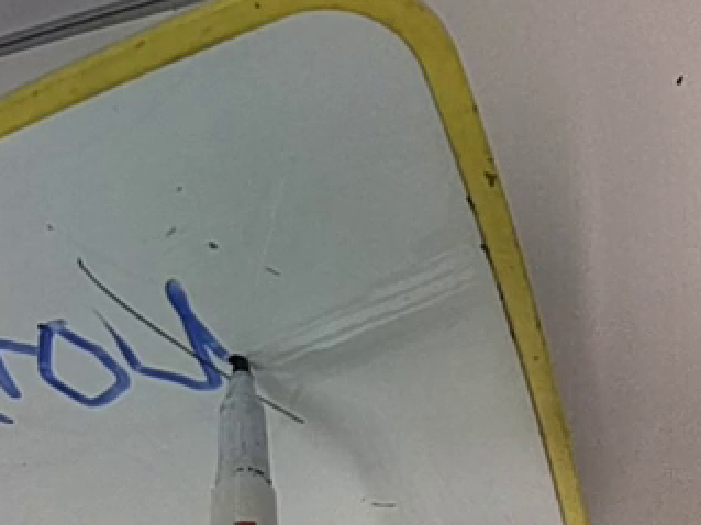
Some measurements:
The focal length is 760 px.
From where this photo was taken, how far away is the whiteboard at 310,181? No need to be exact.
The distance from the camera to the whiteboard at 310,181 is 12 centimeters.
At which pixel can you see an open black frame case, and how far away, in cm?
I can't see the open black frame case here.
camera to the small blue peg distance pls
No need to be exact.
There isn't a small blue peg in this view.
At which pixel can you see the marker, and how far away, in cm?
240,506, 11 centimeters
